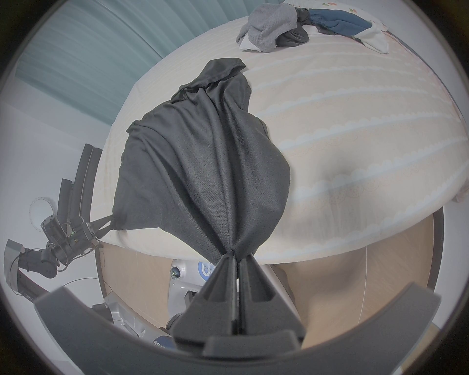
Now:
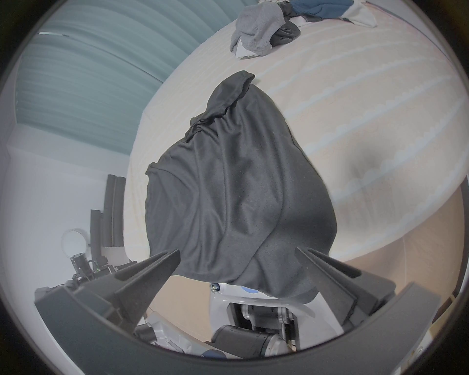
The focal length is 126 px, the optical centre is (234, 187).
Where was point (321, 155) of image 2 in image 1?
[294, 152]
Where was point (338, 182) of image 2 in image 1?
[306, 180]
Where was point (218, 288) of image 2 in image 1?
[177, 275]
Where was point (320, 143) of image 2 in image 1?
[296, 141]
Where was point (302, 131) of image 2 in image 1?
[281, 127]
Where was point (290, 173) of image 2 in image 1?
[259, 163]
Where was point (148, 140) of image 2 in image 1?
[133, 112]
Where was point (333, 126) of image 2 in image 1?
[312, 128]
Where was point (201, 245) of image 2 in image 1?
[162, 224]
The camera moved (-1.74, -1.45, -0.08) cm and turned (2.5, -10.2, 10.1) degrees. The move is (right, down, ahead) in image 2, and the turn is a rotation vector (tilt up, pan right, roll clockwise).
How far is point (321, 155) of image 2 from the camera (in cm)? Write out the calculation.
Same point in image 1: (294, 152)
Lens distortion: too large to triangulate
Depth ~ 15.3 cm
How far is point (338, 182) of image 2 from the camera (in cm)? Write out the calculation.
Same point in image 1: (306, 180)
Lens distortion: too large to triangulate
Depth ~ 13.7 cm
